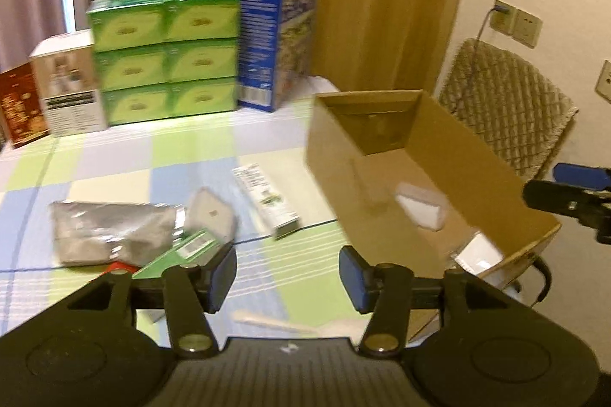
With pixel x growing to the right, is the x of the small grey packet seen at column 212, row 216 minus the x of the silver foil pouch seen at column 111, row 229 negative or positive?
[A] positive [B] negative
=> A
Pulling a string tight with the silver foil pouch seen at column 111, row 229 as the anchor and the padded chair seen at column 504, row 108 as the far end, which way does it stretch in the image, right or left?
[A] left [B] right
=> B
